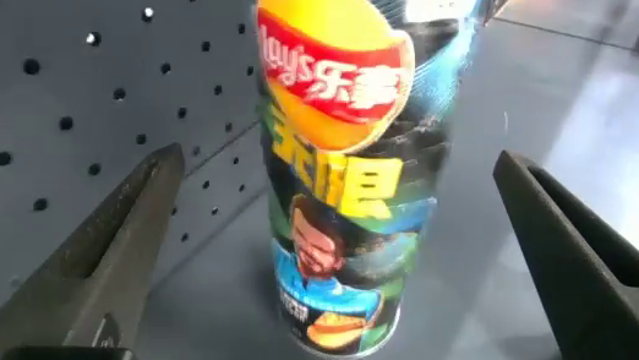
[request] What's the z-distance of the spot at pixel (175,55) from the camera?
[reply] 187 millimetres
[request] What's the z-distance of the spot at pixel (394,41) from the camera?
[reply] 93 millimetres
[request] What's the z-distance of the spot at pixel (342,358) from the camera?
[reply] 197 millimetres
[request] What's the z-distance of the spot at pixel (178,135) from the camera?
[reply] 207 millimetres
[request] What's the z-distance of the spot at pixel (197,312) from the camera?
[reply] 225 millimetres
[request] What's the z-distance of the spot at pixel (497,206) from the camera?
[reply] 284 millimetres
